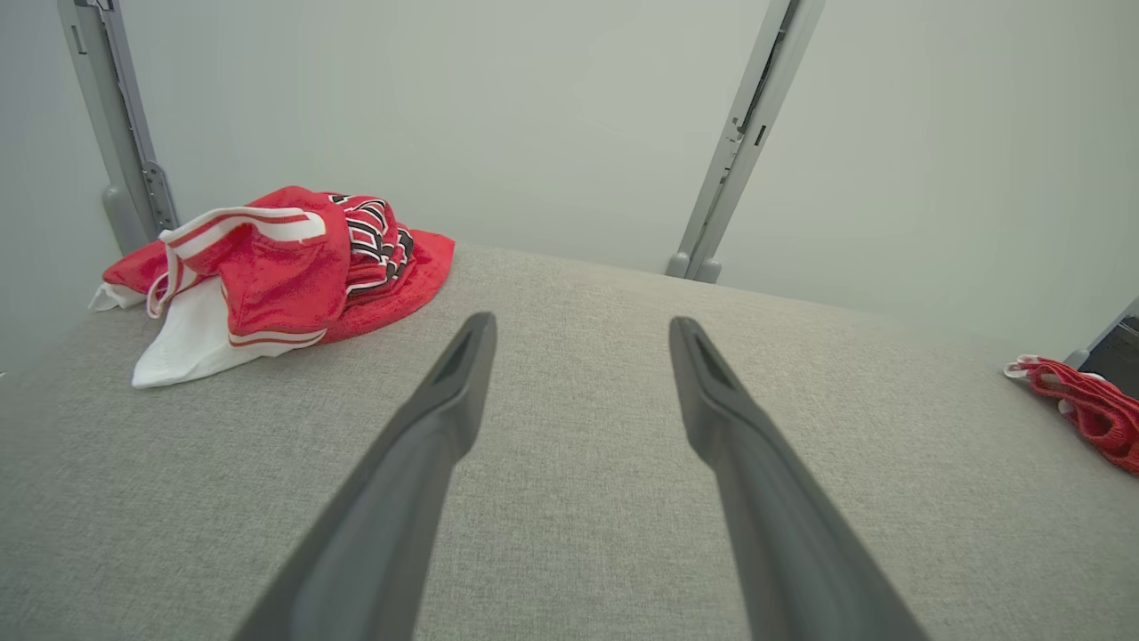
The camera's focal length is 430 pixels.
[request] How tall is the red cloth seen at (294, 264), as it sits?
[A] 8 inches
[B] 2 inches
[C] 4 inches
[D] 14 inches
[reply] [C] 4 inches
